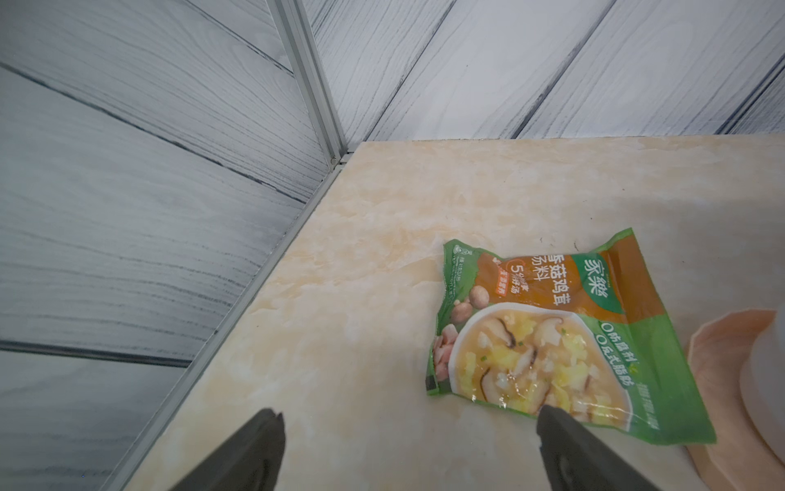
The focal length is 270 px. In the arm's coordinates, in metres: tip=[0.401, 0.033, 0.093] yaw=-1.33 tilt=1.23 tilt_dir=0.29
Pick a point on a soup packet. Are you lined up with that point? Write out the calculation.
Soup packet: at (552, 335)
Spot straight below the gripper: (421, 464)
Error right in the picture ≈ 0.089 m
Error up in the picture ≈ 0.060 m
Picture right, in the arm's axes = (cos(yaw), sin(yaw)) = (cos(-1.33), sin(-1.33)) = (0.238, -0.971)
Picture up, in the arm's axes = (-sin(yaw), cos(yaw)) = (0.971, 0.238)
Move = error right × picture right + error up × picture up = 0.089 × (0.238, -0.971) + 0.060 × (0.971, 0.238) = (0.079, -0.072) m
Goal = tip + move = (0.401, 0.033) + (0.079, -0.072) = (0.480, -0.039) m
Length of the move = √(0.079² + (-0.072)²) = 0.107 m
Lined up (within 0.02 m)? 0.107 ≥ 0.02, so no
